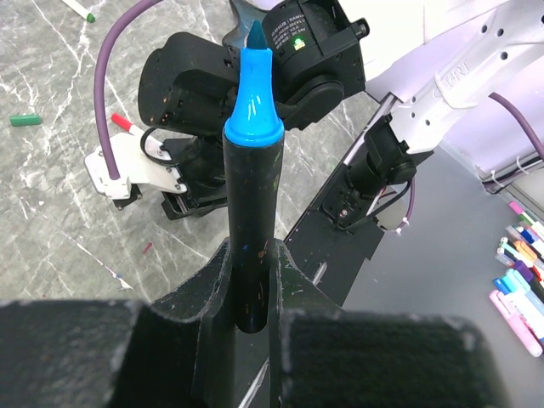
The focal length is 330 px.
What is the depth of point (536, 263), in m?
0.64
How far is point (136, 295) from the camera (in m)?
0.38
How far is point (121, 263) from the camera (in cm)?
38.7
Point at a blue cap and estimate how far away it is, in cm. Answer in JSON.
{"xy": [253, 125], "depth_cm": 8.1}
